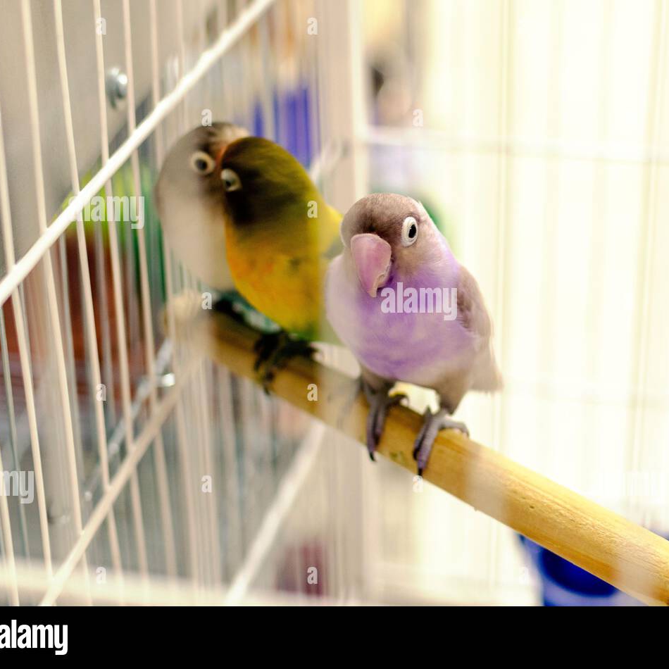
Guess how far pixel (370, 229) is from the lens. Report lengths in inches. Roughly 20.5 inches.
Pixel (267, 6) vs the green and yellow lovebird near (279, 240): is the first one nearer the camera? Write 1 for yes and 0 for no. 0
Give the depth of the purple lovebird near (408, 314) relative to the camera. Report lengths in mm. The purple lovebird near (408, 314) sits about 550 millimetres away.
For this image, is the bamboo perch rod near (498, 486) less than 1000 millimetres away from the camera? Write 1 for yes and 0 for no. 1
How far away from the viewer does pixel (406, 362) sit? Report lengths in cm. Pixel (406, 362) sits about 57.2 centimetres away.
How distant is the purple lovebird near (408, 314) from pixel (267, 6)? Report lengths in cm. I get 24.9 centimetres.
